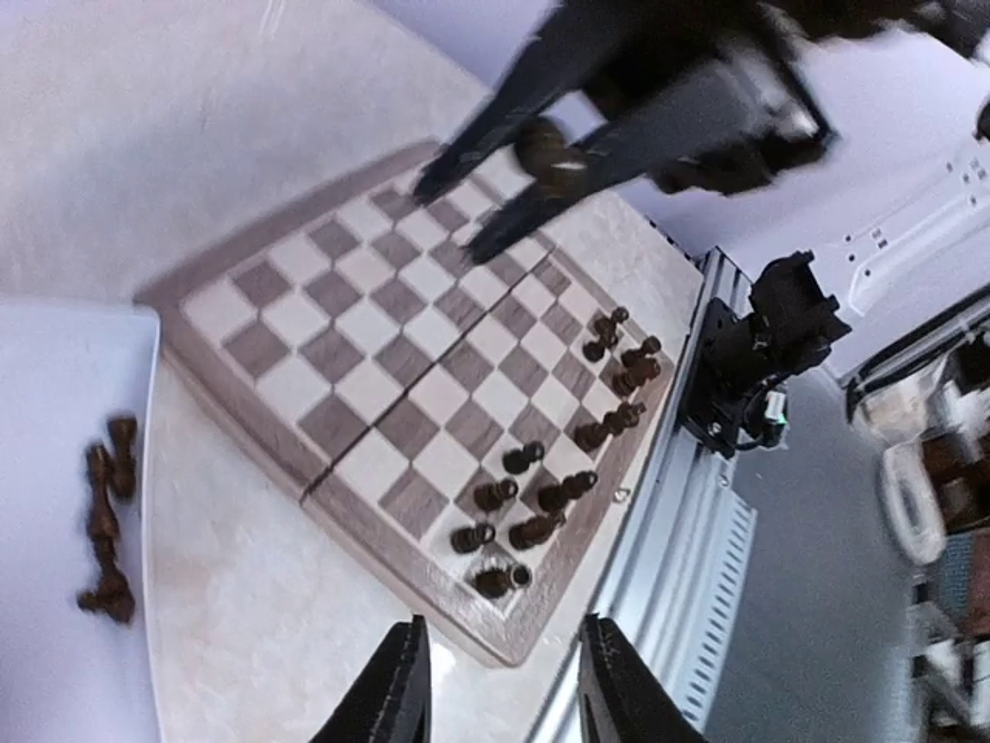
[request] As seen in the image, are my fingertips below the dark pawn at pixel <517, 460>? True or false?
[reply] true
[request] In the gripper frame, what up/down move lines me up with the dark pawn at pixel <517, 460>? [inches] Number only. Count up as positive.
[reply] -3.8
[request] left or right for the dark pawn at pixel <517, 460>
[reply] right
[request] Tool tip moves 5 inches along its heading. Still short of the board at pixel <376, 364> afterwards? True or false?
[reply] true
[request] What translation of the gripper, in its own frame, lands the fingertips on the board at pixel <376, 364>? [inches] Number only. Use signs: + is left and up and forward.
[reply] 2.7, -1.7, 8.5
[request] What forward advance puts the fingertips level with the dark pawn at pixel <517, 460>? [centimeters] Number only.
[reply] 19.8
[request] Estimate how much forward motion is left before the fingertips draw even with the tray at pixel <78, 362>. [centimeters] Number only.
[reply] 15.3
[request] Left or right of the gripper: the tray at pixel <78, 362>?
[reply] left
